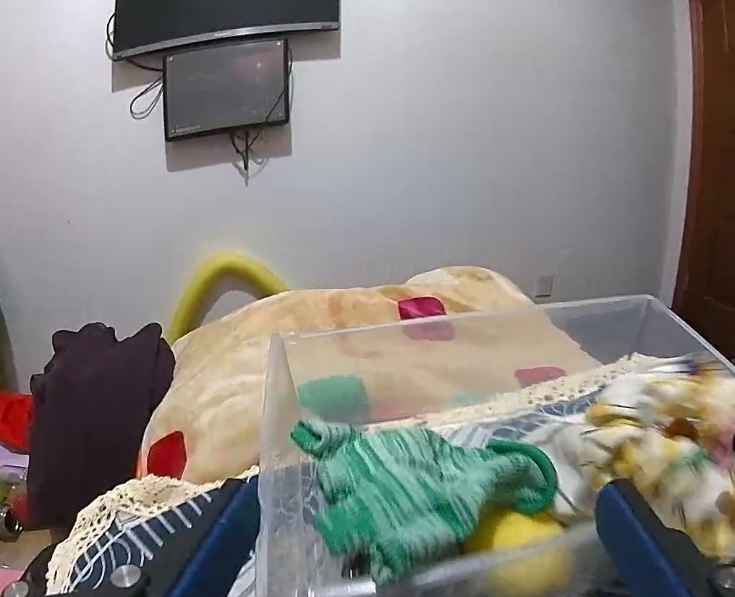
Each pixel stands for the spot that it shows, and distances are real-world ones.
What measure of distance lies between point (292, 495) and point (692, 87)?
96.43 inches

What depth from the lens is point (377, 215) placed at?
5.056ft

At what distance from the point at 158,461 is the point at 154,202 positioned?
105.1cm

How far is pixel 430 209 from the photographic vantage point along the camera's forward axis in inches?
62.37

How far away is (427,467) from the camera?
149mm

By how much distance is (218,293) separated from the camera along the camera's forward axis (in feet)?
4.79

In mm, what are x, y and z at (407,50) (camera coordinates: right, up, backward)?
(108, 867, -1370)

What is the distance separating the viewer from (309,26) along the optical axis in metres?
1.21

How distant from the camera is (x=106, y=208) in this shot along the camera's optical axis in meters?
1.27

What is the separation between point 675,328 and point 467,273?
2.148 ft

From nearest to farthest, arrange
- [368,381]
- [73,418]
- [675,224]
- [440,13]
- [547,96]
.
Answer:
[368,381] < [73,418] < [440,13] < [547,96] < [675,224]

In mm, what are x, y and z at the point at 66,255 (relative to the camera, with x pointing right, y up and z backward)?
(-1035, 186, -1271)

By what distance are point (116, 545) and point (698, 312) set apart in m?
2.41

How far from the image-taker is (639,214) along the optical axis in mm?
1856

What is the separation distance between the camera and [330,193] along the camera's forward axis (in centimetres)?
147.5

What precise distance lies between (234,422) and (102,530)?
0.28 metres

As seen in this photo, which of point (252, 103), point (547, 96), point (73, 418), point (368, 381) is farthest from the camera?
point (547, 96)

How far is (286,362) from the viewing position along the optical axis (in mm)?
245

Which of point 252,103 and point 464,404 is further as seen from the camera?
point 252,103

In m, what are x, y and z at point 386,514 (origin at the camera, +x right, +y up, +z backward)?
(0.005, -0.066, -0.125)

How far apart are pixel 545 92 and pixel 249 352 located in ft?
5.03

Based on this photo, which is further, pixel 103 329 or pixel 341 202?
pixel 341 202
